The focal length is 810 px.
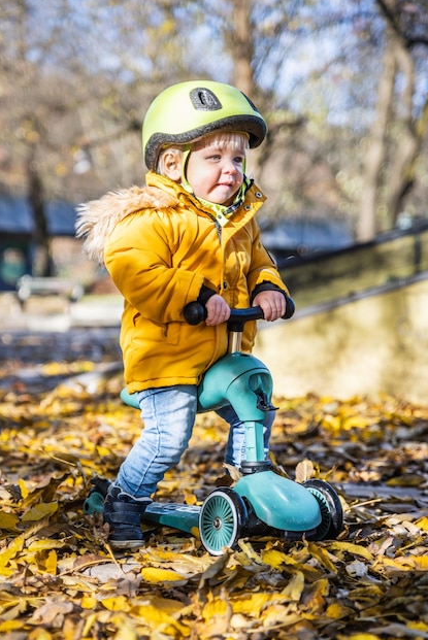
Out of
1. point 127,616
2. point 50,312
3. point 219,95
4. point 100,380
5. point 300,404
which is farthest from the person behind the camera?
point 50,312

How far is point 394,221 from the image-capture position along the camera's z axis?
13481 mm

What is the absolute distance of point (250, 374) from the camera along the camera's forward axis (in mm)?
2926

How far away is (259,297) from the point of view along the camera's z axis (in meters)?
3.11

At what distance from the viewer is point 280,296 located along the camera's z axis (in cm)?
310

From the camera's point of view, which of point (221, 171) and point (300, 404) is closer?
point (221, 171)

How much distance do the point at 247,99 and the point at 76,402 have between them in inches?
183

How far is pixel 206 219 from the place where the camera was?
311 cm

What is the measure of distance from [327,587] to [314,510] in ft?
1.35

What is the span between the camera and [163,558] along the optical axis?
2.88m

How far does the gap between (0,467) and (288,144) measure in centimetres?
1676

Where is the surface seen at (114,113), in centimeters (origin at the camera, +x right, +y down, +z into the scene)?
(-217, -453, 1775)

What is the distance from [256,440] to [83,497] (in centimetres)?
104

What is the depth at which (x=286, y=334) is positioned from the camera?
7.32 meters

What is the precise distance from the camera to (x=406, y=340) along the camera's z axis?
6.82 meters

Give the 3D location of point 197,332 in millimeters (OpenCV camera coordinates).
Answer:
(-61, 46, 3006)

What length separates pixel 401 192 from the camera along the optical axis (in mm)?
13044

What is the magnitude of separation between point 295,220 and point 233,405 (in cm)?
4328

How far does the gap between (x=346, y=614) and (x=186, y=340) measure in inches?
44.4

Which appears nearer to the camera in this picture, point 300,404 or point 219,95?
point 219,95

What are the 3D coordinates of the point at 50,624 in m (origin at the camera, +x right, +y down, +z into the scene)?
(-0.47, 0.87, 2.31)

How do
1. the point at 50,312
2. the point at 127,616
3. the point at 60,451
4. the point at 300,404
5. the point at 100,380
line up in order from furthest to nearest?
1. the point at 50,312
2. the point at 100,380
3. the point at 300,404
4. the point at 60,451
5. the point at 127,616

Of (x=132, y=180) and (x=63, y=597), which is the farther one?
(x=132, y=180)
